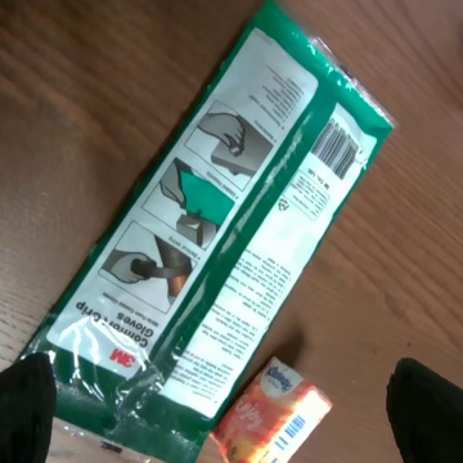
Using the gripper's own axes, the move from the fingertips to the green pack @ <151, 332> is 4.6 centimetres to the left, 10.2 centimetres down and 13.9 centimetres forward.
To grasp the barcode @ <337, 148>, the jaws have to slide right.
